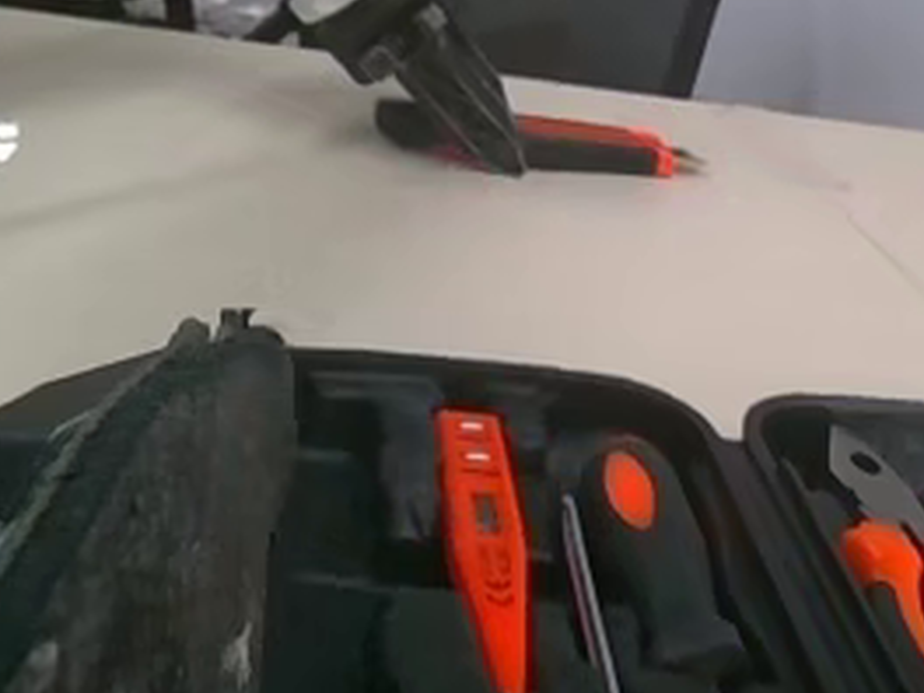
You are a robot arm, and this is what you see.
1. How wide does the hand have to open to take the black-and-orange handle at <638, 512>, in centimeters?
2.5 centimeters
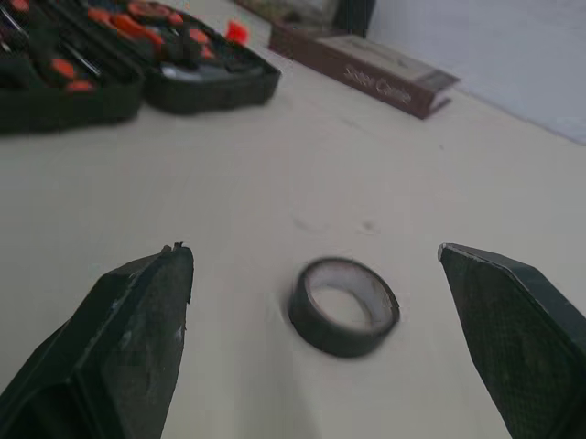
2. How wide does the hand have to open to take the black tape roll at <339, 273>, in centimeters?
4.9 centimeters
